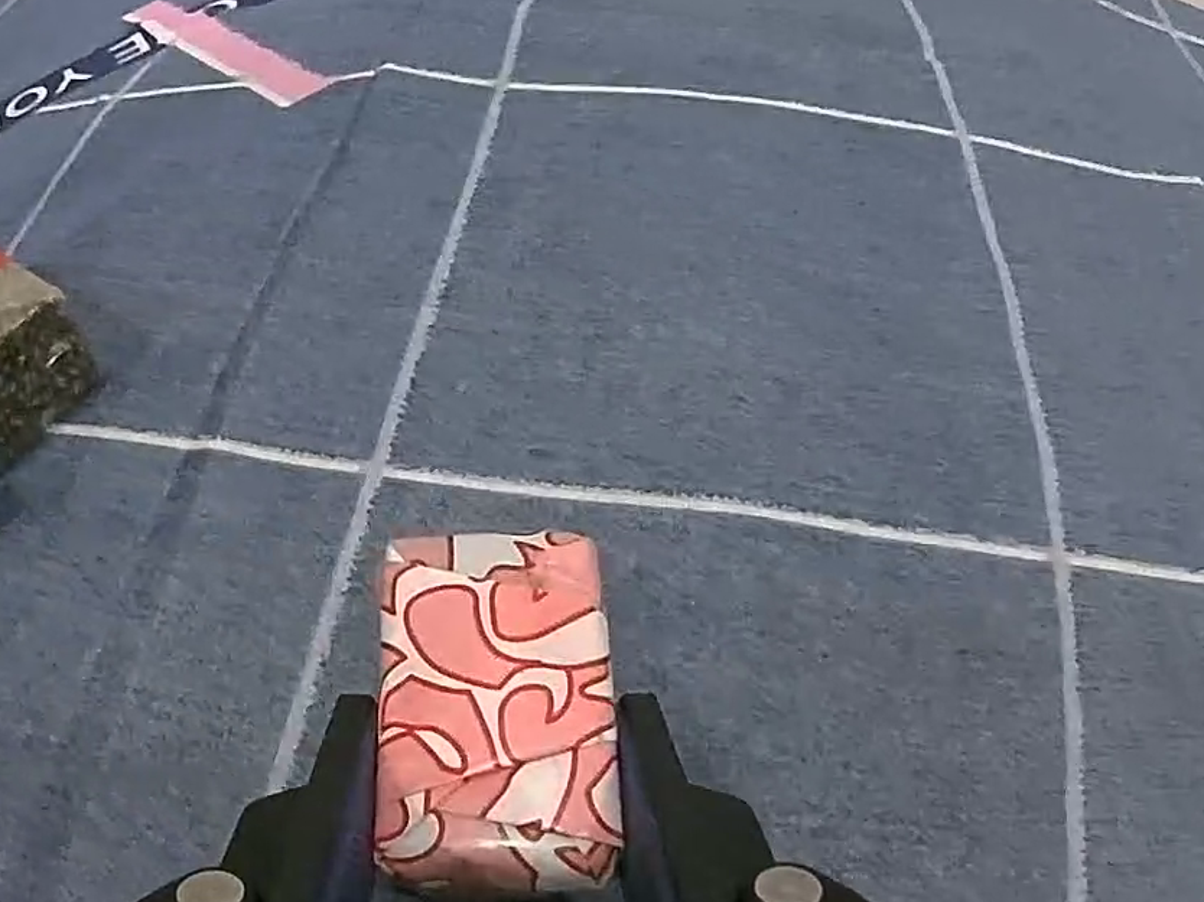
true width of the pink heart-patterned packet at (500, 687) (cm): 3
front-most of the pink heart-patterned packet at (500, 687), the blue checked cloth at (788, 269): pink heart-patterned packet
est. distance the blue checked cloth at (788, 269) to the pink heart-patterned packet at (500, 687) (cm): 12
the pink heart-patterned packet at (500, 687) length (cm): 5
